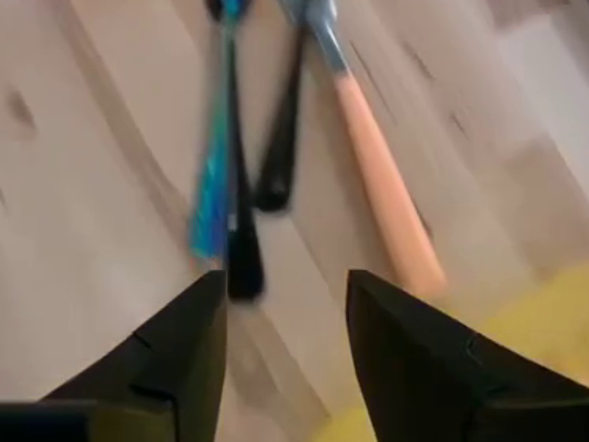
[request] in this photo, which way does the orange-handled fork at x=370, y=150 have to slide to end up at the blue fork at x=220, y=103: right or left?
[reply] Left
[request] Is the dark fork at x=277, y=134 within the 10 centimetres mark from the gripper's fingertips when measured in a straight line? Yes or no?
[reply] No
